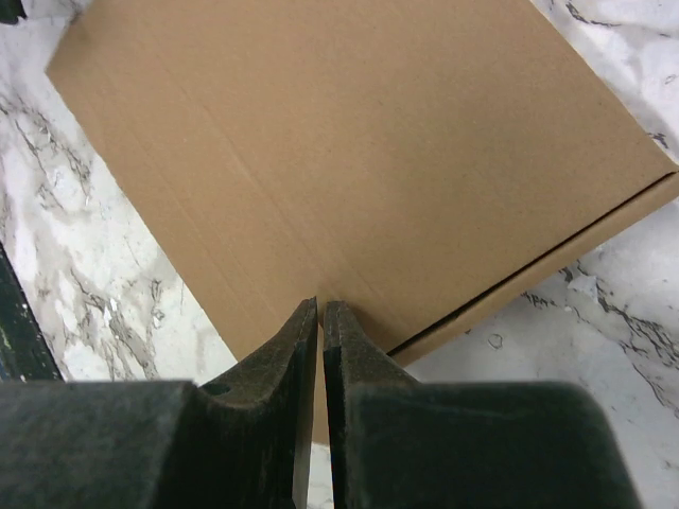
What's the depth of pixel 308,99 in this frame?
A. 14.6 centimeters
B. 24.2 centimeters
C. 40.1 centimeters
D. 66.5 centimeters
A
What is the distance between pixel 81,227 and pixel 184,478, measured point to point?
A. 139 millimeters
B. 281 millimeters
B
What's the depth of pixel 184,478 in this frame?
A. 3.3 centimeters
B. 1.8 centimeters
A
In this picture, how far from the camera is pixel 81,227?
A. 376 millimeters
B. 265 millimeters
B
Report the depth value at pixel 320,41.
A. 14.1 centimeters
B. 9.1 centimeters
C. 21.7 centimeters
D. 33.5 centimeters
A
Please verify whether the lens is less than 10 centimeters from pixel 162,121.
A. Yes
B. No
B
